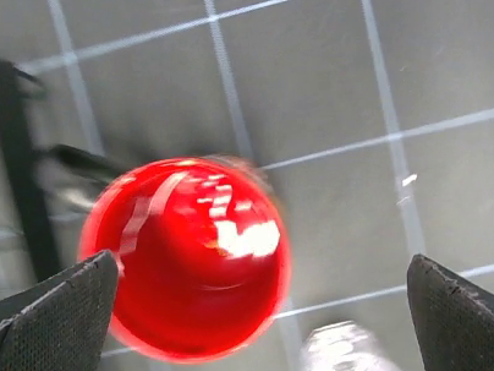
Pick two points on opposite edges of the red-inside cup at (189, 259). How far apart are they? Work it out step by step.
Actual size ≈ 10.2 cm
Opposite edges: (149, 164), (229, 352)
Apparent size = √((229 - 149)² + (352 - 164)²) = 204 px
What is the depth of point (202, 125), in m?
0.340
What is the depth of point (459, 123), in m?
0.334
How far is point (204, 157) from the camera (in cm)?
34.3
